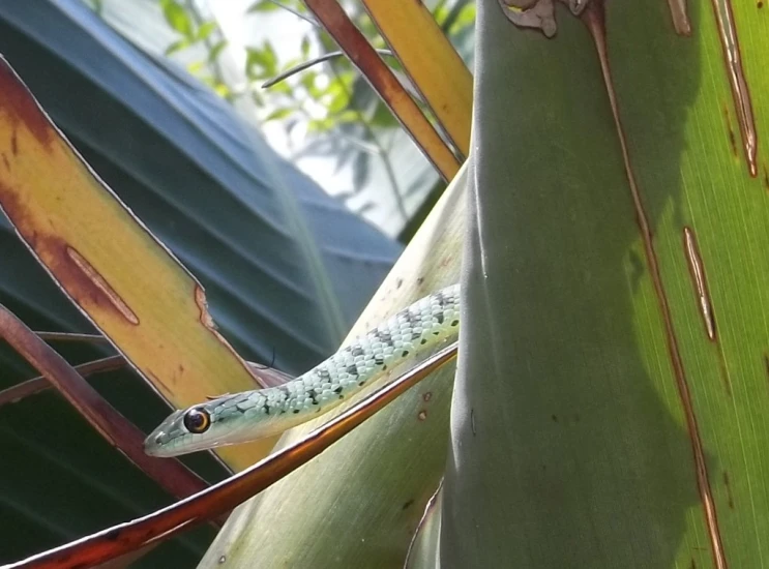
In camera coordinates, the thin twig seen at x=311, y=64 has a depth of 37.7 centimetres.
